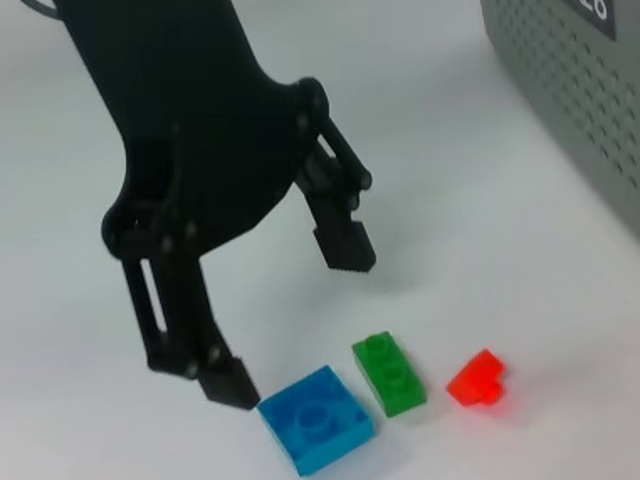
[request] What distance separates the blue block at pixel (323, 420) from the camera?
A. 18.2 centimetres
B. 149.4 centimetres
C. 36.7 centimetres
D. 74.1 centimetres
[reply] C. 36.7 centimetres
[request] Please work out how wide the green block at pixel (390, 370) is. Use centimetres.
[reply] 1.8 centimetres.
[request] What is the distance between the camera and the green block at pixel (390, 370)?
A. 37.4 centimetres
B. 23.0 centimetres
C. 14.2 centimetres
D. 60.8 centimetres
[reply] A. 37.4 centimetres
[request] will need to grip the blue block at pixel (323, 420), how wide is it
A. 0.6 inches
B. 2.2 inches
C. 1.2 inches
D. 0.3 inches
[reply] C. 1.2 inches
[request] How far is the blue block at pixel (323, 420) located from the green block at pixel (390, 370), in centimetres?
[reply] 3.1 centimetres.
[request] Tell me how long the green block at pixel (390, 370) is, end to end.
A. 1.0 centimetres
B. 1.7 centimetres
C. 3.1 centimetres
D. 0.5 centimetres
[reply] C. 3.1 centimetres
